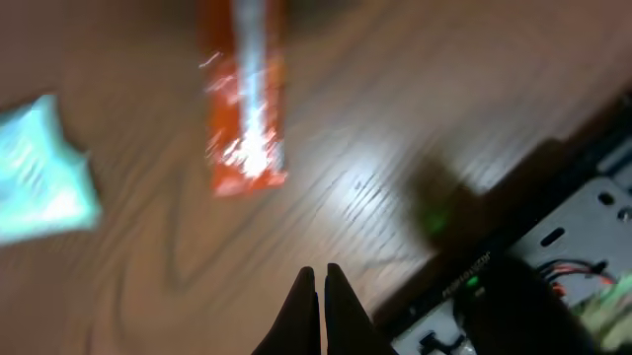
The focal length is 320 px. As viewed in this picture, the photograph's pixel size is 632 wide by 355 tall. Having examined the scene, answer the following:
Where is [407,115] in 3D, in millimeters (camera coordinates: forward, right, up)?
(198, 58, 37)

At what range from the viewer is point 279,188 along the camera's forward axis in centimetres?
22.2

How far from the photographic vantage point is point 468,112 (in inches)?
7.68

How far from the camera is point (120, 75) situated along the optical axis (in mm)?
198

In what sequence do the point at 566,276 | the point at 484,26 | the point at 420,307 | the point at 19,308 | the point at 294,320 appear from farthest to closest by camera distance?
the point at 19,308 → the point at 420,307 → the point at 566,276 → the point at 484,26 → the point at 294,320

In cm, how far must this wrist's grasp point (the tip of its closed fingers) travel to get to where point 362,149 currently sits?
12.9

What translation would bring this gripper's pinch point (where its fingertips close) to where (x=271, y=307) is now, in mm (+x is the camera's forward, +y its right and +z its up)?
(168, -34, -73)

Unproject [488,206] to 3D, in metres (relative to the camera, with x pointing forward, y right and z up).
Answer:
(0.218, 0.120, -0.021)

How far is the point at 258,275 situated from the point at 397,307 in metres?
0.114

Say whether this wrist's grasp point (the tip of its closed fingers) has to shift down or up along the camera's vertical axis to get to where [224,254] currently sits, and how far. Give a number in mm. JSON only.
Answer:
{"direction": "down", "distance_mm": 26}

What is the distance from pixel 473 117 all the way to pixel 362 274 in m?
0.136

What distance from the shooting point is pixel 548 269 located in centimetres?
20.1

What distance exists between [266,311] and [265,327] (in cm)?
1.9

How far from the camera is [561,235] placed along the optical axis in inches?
7.60

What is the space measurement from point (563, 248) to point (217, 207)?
8.95 inches

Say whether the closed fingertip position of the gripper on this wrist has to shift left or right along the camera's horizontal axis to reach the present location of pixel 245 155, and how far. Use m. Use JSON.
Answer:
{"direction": "left", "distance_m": 0.045}

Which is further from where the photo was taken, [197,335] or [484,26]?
[197,335]

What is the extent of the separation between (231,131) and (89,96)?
0.308 ft

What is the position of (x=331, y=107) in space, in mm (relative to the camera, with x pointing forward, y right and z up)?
(199, 11, 42)

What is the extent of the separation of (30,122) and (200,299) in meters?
0.174

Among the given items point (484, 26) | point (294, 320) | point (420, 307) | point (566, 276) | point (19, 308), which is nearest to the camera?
point (294, 320)

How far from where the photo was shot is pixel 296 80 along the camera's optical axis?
0.194m

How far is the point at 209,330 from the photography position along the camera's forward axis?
0.277 metres

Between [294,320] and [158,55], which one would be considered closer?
[294,320]

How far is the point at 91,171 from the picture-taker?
225 mm

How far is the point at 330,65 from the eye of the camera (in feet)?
0.622

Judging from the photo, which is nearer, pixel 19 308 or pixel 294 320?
pixel 294 320
